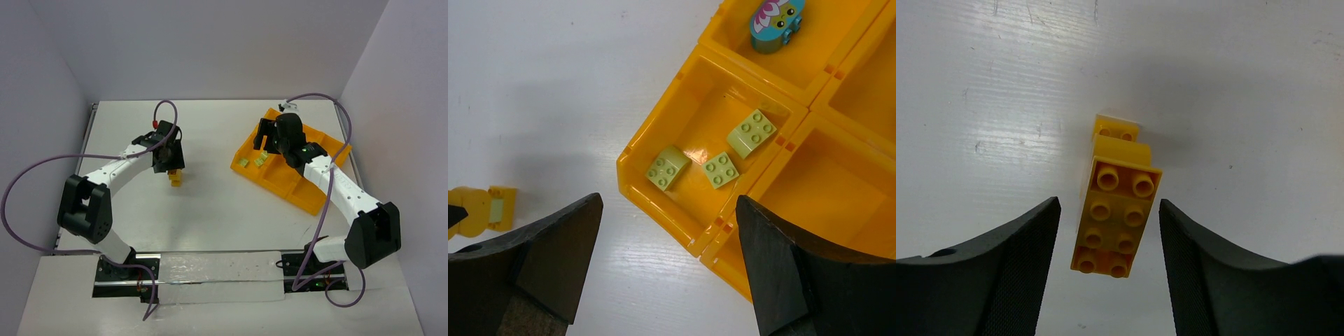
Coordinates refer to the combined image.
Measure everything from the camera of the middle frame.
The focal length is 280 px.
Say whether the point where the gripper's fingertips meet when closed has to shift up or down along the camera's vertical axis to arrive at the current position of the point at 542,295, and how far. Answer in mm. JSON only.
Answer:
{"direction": "down", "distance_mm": 23}

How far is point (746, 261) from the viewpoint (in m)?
0.126

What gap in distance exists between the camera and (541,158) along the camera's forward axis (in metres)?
0.396

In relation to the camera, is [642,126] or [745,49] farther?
[745,49]

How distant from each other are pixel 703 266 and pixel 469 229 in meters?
0.299

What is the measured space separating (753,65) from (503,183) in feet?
1.285

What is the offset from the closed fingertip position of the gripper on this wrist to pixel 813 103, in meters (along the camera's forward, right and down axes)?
(0.072, 0.116, -0.069)

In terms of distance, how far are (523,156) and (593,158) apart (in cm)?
12.1

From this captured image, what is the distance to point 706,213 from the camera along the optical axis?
1.045 feet

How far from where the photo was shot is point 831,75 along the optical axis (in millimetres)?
220

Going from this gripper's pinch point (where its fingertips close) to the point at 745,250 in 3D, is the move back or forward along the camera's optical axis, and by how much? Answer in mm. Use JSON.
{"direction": "back", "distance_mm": 21}

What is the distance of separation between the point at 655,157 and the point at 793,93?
160 mm

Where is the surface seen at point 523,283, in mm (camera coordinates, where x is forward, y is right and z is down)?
(77, -44, 33)

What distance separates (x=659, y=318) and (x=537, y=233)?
11.44 inches

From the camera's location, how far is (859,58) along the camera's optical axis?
0.703ft

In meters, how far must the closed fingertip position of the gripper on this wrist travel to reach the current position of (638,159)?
0.144

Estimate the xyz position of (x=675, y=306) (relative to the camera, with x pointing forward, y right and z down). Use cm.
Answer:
(32.6, -0.3, 16.6)

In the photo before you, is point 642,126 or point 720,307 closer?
point 642,126

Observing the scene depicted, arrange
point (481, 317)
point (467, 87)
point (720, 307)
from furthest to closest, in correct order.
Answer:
point (467, 87)
point (720, 307)
point (481, 317)

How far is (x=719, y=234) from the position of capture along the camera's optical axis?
0.788ft

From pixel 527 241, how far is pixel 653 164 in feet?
0.788

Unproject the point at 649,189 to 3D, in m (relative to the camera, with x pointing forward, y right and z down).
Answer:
(0.315, -0.032, 0.026)

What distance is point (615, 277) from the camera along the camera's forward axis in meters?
0.351

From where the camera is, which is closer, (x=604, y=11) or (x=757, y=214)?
(x=757, y=214)

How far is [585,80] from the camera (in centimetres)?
38.0

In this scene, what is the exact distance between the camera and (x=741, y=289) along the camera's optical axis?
268 mm

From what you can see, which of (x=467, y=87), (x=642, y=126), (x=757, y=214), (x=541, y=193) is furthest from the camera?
(x=467, y=87)
